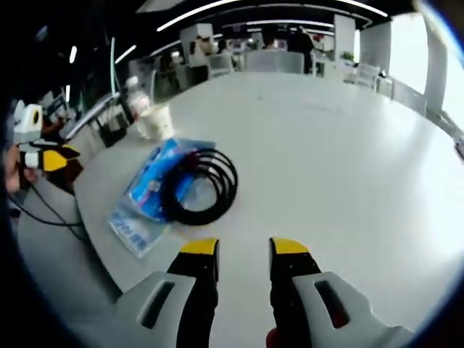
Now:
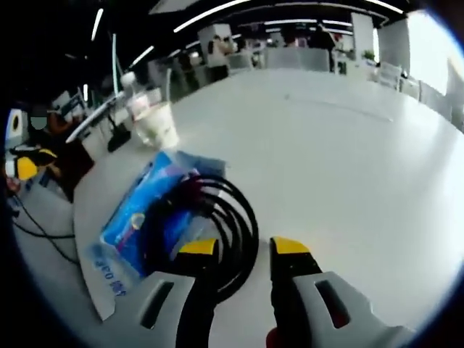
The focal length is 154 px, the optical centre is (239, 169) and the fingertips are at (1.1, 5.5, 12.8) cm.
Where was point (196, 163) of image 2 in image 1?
[194, 145]
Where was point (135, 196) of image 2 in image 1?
[151, 168]
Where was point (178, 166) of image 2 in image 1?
[181, 147]
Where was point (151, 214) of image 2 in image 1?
[165, 179]
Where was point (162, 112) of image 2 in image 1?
[163, 109]
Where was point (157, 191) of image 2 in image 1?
[168, 164]
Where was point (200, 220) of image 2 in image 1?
[199, 181]
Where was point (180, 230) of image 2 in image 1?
[186, 189]
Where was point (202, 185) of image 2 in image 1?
[201, 157]
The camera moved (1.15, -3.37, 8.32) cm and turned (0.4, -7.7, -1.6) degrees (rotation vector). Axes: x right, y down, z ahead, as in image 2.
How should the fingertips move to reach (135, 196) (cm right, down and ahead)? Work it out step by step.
Match in image 1: (151, 168)
Lens distortion: too large to triangulate
Estimated depth: about 14.1 cm
Right of the camera: about -11.5 cm
Down from the camera: about 2.9 cm
Offset = (right, down, depth) - fingertips = (-11.5, 2.9, 14.1) - (1.1, 5.5, 12.8) = (-12.6, -2.6, 1.3) cm
Would the fingertips close on that exact spot? no
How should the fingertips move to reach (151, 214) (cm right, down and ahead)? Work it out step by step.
Match in image 1: (165, 179)
Lens distortion: too large to triangulate
Estimated depth: about 13.5 cm
Right of the camera: about -9.0 cm
Down from the camera: about 4.6 cm
Offset = (right, down, depth) - fingertips = (-9.0, 4.6, 13.5) - (1.1, 5.5, 12.8) = (-10.1, -0.9, 0.7) cm
Would the fingertips close on that exact spot? no
